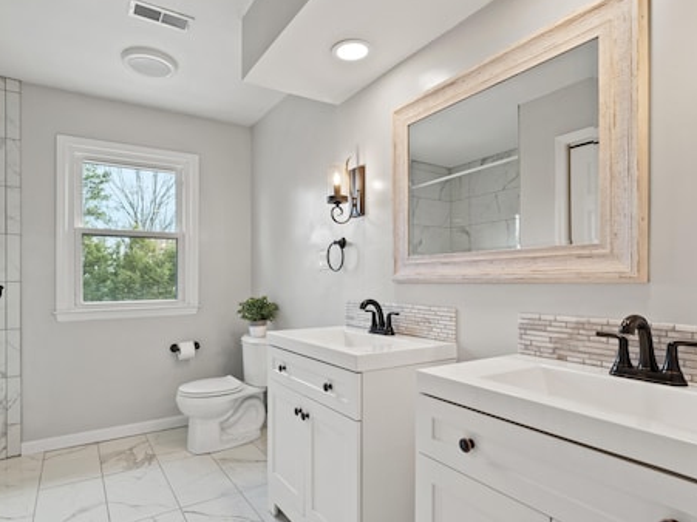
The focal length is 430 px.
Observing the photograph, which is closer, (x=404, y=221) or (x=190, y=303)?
(x=404, y=221)

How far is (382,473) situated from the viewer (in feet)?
4.96

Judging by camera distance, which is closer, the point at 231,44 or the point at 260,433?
the point at 231,44

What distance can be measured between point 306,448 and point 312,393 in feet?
0.83

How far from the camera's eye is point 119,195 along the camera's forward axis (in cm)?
319

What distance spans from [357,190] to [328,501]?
1.48 m

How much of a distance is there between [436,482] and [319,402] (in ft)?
2.09

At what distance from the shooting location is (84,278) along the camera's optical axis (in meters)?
3.01

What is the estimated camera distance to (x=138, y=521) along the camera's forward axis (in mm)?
1976

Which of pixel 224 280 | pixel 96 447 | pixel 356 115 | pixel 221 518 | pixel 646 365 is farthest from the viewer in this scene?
pixel 224 280

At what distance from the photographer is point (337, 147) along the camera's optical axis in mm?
2555

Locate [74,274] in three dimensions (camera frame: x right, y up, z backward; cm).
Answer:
(-194, -10, -295)

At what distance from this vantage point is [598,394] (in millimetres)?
1190

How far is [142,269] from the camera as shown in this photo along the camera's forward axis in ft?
10.7

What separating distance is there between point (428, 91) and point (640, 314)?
3.94 ft

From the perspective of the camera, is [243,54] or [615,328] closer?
[615,328]

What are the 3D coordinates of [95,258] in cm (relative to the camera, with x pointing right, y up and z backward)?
(-186, 1, -306)

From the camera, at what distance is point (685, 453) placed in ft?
2.34

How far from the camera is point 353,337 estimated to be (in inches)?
84.6

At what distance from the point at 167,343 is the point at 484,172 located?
8.80 feet

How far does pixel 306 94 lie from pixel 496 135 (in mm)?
1174

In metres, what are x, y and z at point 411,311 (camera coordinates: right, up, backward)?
(0.29, -0.24, -1.99)

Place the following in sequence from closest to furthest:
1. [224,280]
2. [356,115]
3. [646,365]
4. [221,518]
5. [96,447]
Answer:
[646,365] < [221,518] < [356,115] < [96,447] < [224,280]
